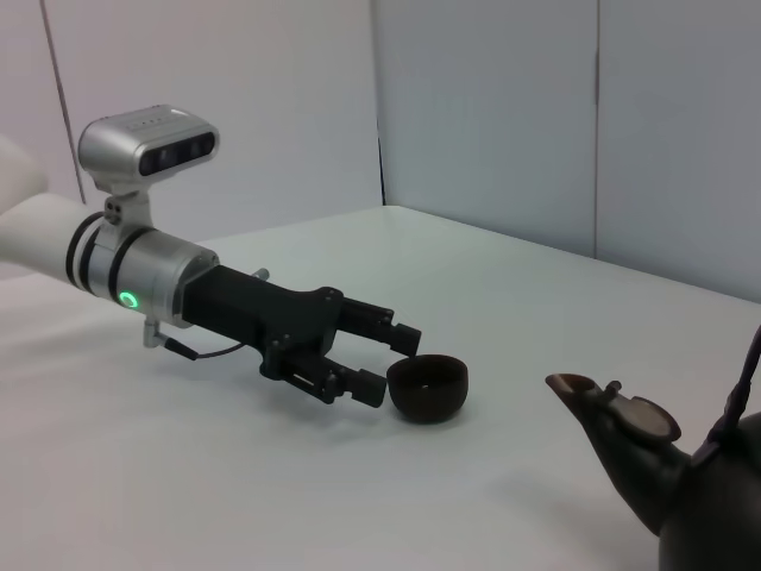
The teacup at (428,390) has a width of 4.9 centimetres.
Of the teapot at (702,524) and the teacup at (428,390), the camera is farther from the teacup.
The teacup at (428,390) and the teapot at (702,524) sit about 23.1 centimetres from each other.
